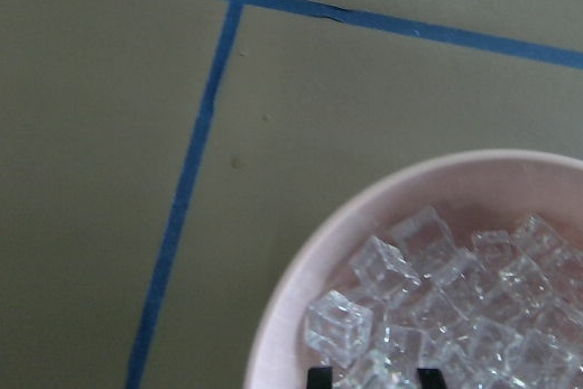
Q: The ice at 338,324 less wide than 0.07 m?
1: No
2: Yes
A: 2: Yes
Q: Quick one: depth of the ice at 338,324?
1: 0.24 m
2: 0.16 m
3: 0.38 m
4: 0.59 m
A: 1: 0.24 m
